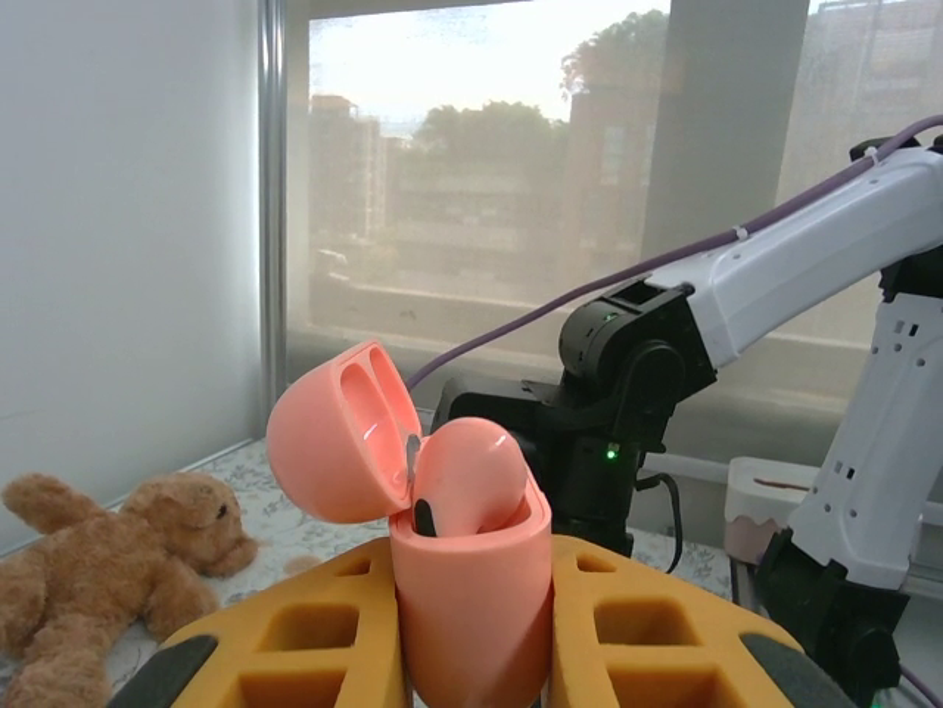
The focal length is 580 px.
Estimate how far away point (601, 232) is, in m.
0.800
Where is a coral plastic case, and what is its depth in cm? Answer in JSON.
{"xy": [342, 424], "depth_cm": 7.2}
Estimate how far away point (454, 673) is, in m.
0.062
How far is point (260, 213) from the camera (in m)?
0.916
